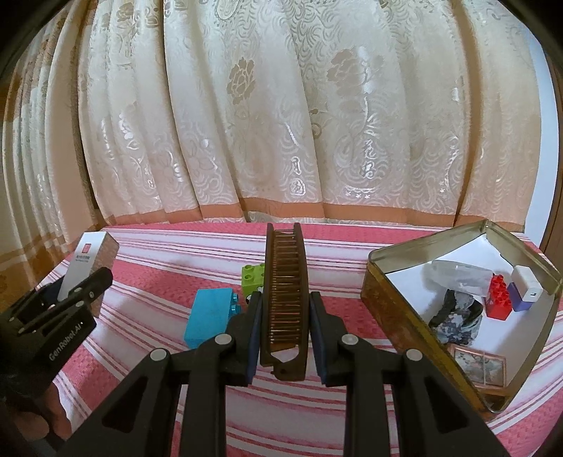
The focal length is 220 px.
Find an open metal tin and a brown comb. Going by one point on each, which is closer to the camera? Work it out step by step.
Open metal tin: pixel (397, 309), depth ≈ 15.2 cm
Brown comb: pixel (285, 295), depth ≈ 11.4 cm
Compare the depths: 11.4 < 15.2
Closer to the camera: brown comb
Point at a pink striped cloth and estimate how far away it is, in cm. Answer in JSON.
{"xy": [334, 253], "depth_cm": 29.9}
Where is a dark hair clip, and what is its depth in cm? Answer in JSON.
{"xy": [457, 318], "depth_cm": 12.7}
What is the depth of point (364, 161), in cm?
31.2
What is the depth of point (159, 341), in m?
0.181
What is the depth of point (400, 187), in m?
0.322
